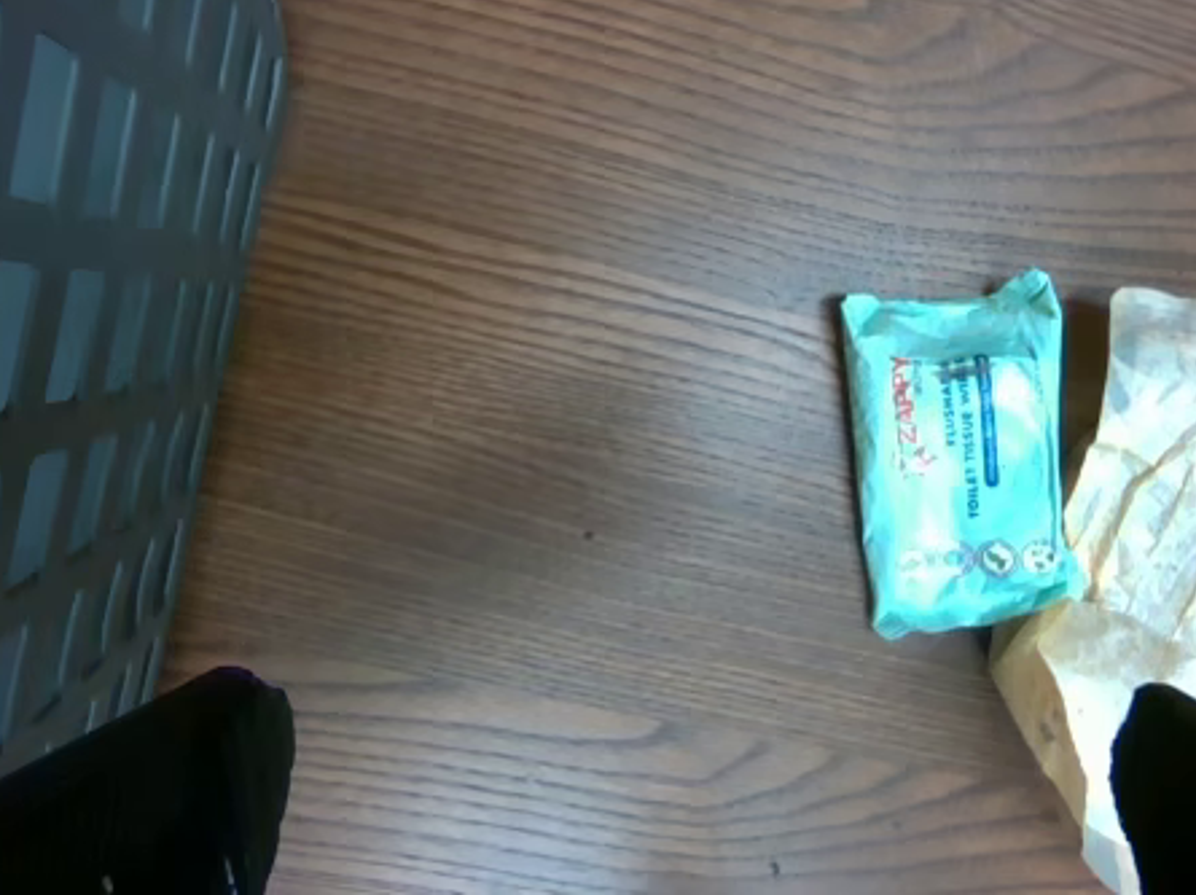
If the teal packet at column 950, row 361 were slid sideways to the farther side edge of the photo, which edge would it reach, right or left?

Left.

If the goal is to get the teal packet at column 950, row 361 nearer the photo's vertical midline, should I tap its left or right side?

Right.

